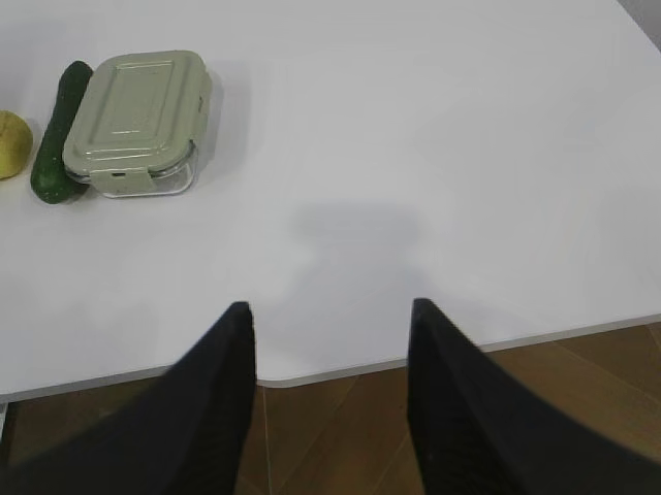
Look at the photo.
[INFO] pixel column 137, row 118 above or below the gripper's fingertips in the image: above
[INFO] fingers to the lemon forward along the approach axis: 13.7 inches
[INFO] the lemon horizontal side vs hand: left
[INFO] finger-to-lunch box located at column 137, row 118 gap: 13.7 inches
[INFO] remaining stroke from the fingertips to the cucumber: 13.2 inches
